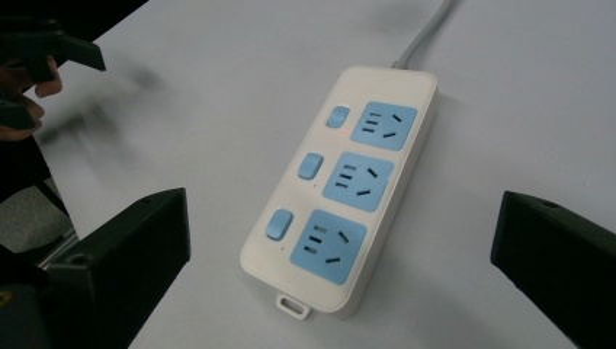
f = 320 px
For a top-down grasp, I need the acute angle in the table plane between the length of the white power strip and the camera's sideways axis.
62°.
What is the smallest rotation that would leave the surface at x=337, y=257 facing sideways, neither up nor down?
89°.
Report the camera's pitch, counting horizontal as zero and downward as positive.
54°.
